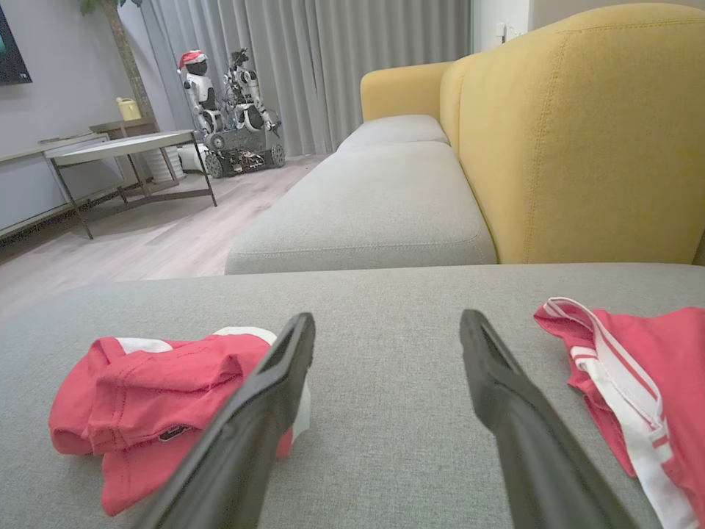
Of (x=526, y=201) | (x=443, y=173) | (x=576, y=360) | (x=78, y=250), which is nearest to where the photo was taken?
(x=576, y=360)

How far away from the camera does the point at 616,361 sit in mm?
235

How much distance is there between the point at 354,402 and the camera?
0.29 meters

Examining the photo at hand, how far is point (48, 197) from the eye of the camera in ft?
7.70

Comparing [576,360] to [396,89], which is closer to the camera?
[576,360]

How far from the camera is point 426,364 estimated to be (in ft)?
1.03

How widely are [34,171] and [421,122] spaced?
2.34 meters

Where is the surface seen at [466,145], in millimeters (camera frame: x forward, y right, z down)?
(1223, 385, -402)

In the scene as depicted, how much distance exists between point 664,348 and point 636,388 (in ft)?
0.20

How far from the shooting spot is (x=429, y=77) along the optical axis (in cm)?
268.0

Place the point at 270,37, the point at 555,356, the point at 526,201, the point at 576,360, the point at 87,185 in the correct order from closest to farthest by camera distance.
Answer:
the point at 576,360 < the point at 555,356 < the point at 526,201 < the point at 87,185 < the point at 270,37

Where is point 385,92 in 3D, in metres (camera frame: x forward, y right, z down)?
(2.859, 0.254, -1.317)

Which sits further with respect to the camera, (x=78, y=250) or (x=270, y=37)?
(x=270, y=37)

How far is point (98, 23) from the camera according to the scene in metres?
3.20

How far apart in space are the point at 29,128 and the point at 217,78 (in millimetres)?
1788

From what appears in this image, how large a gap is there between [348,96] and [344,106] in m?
0.10

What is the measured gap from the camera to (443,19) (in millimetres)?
3315

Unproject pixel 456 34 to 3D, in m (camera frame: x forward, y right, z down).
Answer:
(3.339, 0.943, -2.086)

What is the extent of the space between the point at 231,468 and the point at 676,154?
0.68m

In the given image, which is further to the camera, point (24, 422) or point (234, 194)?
point (234, 194)

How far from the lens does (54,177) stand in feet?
7.86

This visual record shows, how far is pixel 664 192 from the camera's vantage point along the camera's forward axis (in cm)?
51.4

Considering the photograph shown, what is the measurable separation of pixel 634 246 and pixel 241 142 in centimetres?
346.1
